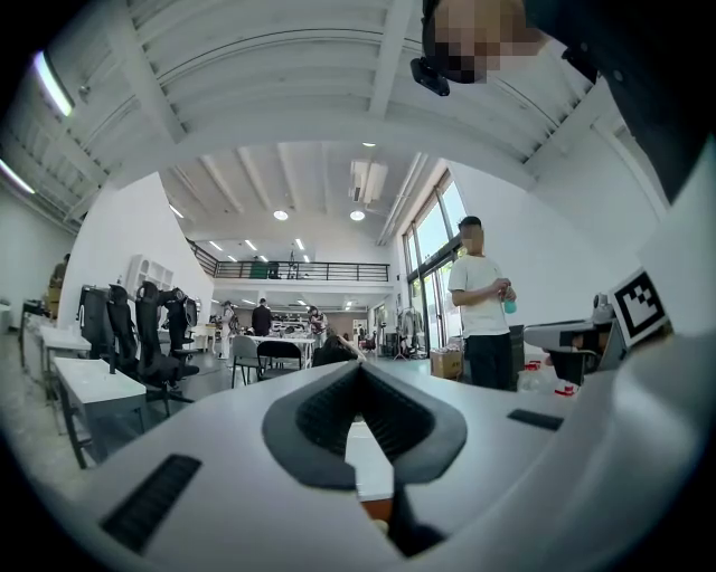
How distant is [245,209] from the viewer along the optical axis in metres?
6.27

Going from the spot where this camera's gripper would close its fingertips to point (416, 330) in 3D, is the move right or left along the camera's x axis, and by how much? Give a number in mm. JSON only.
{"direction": "right", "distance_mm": 1660}

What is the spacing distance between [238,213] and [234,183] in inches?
63.05

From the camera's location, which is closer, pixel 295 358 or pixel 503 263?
pixel 295 358

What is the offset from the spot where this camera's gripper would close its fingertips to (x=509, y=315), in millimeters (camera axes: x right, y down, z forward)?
(2000, 377, 1658)

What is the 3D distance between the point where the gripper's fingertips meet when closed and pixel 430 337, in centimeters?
486.4

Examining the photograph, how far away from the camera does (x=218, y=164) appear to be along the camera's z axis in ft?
13.07

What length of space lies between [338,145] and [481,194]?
4024 mm

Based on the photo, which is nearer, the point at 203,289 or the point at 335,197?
the point at 203,289

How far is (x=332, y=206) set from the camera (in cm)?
644.0

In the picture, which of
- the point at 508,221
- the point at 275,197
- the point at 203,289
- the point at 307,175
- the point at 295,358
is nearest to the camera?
the point at 295,358

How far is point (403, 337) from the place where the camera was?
4.71m

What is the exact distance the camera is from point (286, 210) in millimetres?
6658

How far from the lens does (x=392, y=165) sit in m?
4.30

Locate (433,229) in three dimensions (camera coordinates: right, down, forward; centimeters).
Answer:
(211.2, -149.8, 435.1)

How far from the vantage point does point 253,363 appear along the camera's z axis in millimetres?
1752

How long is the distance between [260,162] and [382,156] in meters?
3.92

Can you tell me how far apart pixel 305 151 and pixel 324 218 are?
2982 mm

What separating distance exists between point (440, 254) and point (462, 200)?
4.741 feet

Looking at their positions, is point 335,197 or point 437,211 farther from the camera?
point 335,197

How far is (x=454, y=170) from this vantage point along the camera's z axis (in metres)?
2.74

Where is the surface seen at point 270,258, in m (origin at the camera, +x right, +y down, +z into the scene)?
(-3.737, -1.055, 6.716)

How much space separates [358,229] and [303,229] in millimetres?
2330

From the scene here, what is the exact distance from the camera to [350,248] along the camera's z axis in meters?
6.90

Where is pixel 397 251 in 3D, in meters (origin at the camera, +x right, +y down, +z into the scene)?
(1.506, -1.180, 6.182)

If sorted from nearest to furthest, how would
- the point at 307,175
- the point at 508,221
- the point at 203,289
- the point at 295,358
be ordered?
the point at 295,358 → the point at 508,221 → the point at 203,289 → the point at 307,175

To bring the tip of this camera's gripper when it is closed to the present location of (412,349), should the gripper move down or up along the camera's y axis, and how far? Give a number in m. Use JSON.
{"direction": "down", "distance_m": 1.839}
